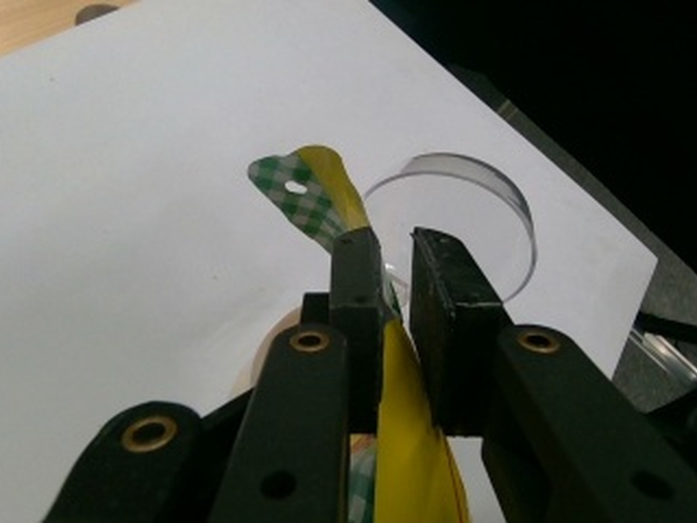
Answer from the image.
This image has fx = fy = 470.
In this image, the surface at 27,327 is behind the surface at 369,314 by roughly 18.4 cm.
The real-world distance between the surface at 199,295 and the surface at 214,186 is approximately 8.5 cm.
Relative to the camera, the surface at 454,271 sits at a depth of 9.1 cm.
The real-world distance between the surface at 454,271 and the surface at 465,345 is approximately 1.7 cm.
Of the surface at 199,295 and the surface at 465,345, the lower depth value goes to the surface at 465,345.
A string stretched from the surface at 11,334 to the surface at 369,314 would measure 26.4 cm.
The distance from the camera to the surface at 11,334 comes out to 26.0 cm.
